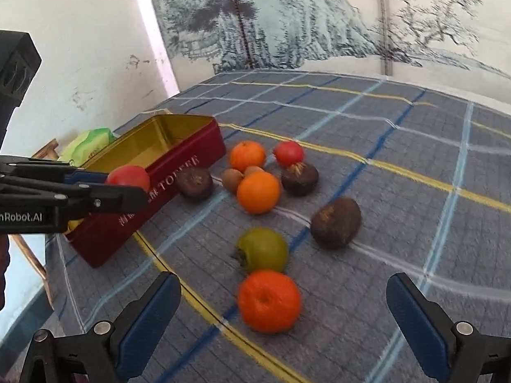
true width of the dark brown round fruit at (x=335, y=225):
4.1 centimetres
